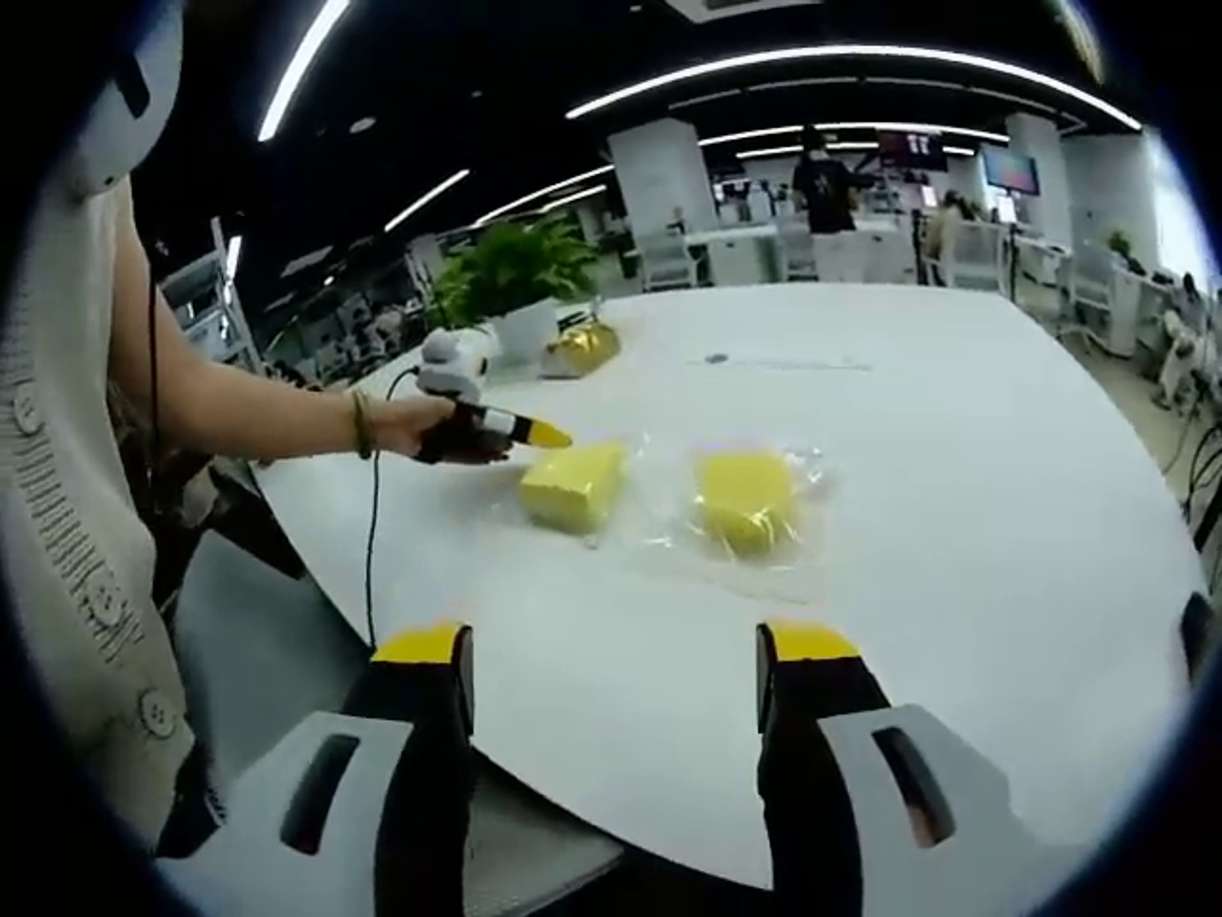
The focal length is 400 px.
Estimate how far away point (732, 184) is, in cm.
441.9
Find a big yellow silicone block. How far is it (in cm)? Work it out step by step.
Pixel: (569, 488)
Opposite edges: (522, 488), (619, 488)
Size in the image = 619 - 522 = 97 px
Actual size ~ 9.3 cm
Distance from the camera = focal length * actual size / size in the image = 400 * 9.3 / 97 = 38.4 cm
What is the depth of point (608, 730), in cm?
20.0
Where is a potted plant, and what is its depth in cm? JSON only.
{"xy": [506, 281], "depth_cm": 72.5}
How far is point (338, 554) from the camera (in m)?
0.432
